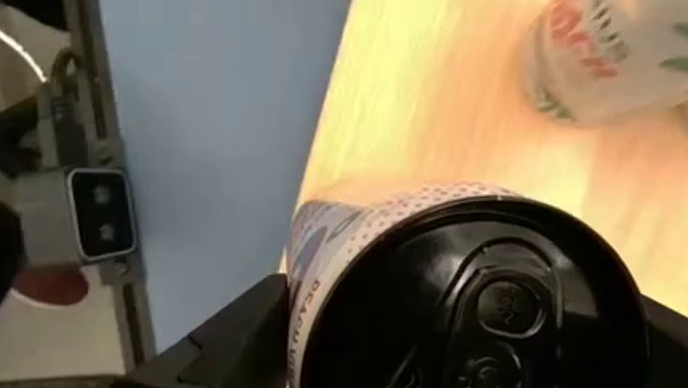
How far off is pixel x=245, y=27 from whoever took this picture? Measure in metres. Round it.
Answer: 0.29 metres.
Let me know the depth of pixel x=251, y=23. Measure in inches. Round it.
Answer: 11 inches.
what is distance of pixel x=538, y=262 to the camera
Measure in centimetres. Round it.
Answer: 8 centimetres.
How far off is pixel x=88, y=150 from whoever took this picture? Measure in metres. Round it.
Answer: 0.28 metres.
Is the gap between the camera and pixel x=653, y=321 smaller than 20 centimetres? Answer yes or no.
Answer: Yes.
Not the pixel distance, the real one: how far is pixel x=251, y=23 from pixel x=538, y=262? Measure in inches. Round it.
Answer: 10 inches.
